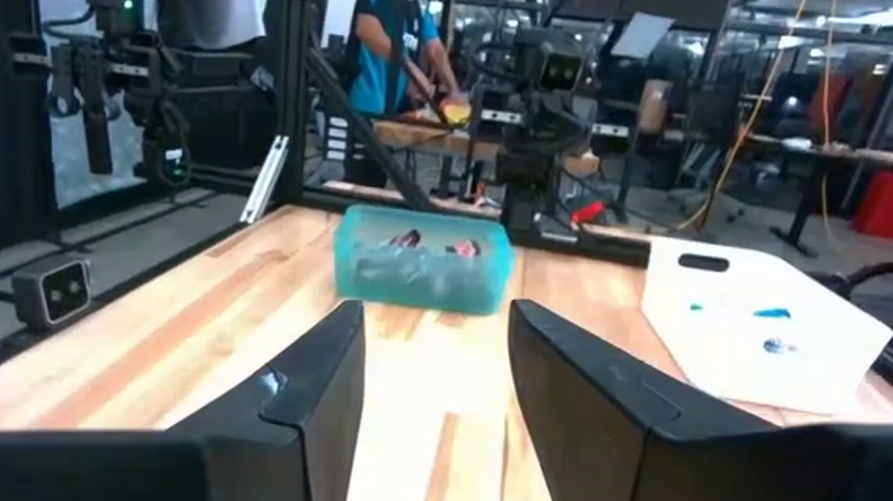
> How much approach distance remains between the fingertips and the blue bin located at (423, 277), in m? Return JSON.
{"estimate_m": 0.369}
